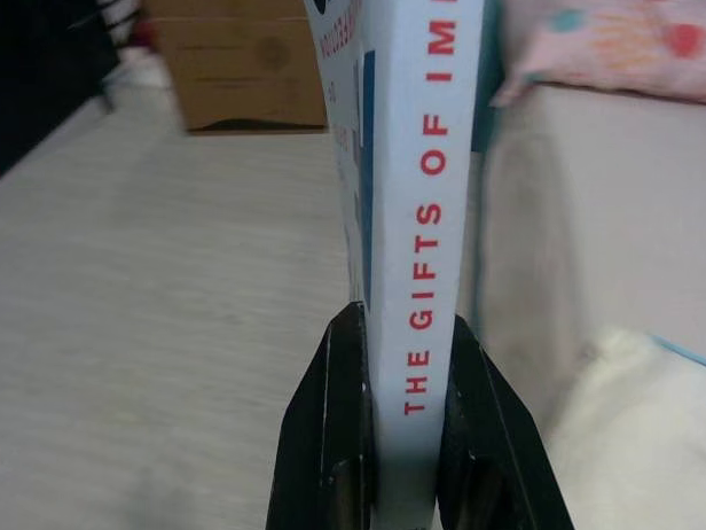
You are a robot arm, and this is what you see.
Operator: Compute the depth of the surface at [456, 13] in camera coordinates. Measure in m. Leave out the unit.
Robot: 0.057
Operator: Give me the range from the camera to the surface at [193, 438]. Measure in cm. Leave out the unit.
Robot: 79.0
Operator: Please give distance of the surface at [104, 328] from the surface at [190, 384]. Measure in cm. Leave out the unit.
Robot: 22.5
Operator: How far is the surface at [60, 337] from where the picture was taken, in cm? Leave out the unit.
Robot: 89.8
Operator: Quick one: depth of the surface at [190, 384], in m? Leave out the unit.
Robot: 0.844
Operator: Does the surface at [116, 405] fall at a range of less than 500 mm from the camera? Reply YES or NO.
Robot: NO
